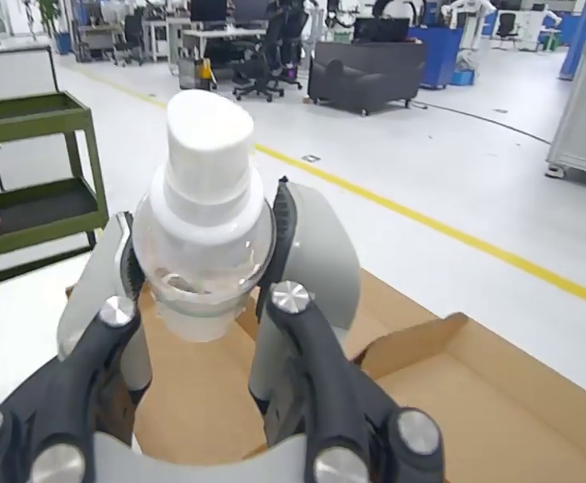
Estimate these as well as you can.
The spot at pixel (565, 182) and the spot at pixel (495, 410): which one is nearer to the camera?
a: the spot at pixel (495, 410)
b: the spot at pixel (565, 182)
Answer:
a
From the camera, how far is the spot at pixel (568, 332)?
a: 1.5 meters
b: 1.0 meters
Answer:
a
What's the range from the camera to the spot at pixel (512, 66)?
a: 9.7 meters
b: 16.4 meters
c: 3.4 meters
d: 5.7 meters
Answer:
d
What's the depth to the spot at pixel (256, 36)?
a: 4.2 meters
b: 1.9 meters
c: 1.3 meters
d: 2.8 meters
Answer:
a
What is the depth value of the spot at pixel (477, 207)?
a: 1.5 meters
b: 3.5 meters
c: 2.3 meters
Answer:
c
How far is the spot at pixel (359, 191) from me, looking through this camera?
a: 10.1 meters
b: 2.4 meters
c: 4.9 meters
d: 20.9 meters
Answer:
b
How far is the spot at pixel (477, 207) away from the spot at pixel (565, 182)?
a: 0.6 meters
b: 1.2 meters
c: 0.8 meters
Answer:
c
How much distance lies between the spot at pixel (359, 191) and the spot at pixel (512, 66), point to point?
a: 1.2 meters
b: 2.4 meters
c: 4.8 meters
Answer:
c
